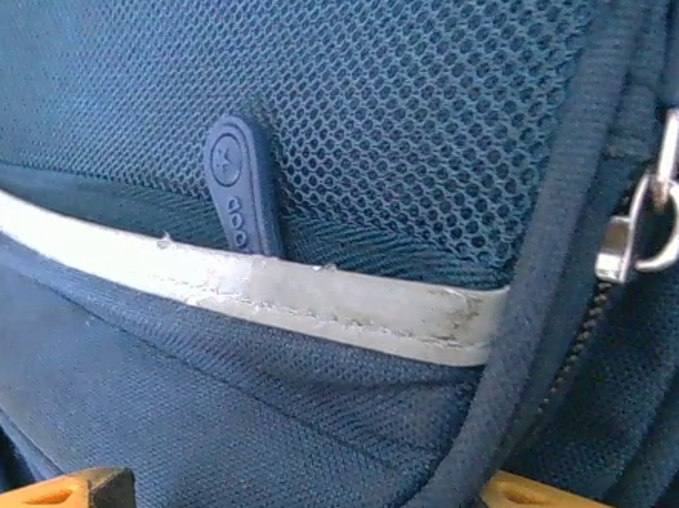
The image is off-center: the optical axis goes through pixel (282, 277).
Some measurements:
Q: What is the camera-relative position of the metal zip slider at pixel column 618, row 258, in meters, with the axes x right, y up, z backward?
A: (0.037, 0.002, -0.066)
